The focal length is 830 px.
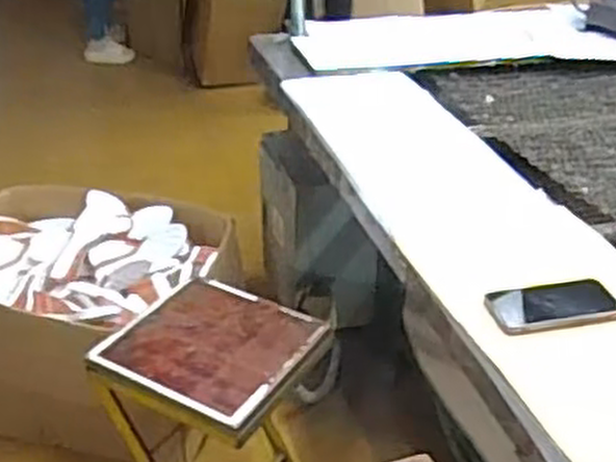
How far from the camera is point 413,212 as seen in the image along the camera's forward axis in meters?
1.264

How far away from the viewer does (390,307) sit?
2002 millimetres

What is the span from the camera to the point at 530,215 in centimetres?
125.9

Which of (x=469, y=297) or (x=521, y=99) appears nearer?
(x=469, y=297)

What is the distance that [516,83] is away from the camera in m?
1.837

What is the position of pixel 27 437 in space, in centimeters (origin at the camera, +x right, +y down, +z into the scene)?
(-64.5, 47.5, 192.1)

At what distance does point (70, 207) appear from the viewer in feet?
6.679

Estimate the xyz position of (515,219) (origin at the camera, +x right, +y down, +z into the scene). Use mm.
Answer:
(315, -18, 1252)

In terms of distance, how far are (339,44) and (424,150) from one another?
0.525 meters

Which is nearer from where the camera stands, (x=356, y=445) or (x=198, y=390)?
(x=198, y=390)

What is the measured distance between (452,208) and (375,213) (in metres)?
0.125

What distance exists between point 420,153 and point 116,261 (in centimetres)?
78.7

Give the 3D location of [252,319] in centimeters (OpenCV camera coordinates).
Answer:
(-9.7, 15.5, 144.7)

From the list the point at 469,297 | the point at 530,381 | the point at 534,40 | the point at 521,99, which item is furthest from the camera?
the point at 534,40

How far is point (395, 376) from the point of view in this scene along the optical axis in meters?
2.011

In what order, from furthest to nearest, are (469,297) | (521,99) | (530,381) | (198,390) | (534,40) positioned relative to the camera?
1. (534,40)
2. (521,99)
3. (198,390)
4. (469,297)
5. (530,381)

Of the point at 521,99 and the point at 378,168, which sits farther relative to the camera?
the point at 521,99

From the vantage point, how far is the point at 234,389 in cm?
128.8

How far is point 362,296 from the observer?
1.970m

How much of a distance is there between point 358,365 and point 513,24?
0.922m

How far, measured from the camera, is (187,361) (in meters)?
1.348

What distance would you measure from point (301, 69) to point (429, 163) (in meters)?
0.506

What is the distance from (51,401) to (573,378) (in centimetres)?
130.4
